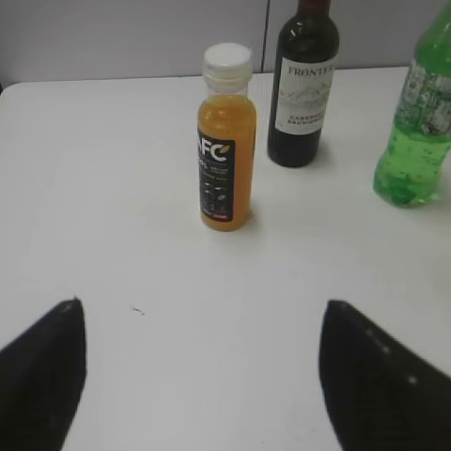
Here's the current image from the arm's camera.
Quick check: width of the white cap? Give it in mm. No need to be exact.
37

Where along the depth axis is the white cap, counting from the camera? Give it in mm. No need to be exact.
348

